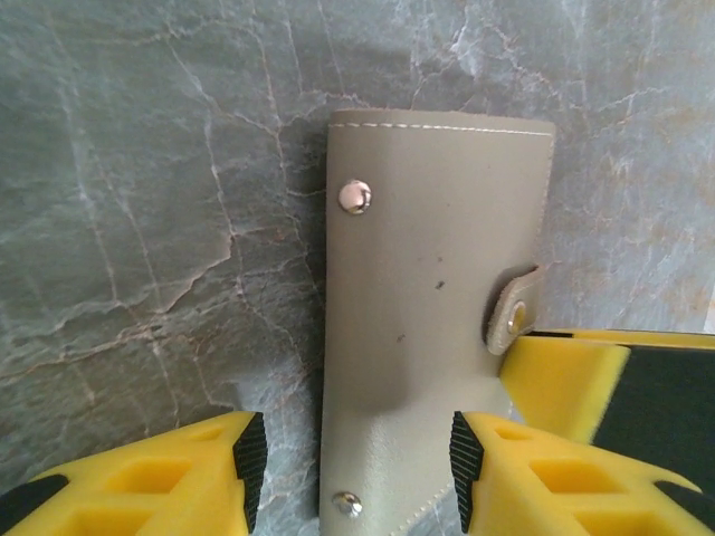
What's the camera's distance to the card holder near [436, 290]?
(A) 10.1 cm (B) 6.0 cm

(A) 10.1 cm

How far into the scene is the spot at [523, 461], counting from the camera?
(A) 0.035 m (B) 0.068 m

(B) 0.068 m

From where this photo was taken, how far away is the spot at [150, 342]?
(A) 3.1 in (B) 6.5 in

(A) 3.1 in

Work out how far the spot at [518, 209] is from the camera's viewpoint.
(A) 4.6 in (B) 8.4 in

(A) 4.6 in

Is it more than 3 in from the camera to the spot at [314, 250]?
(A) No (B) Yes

(B) Yes

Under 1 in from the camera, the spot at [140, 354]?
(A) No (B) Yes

(A) No

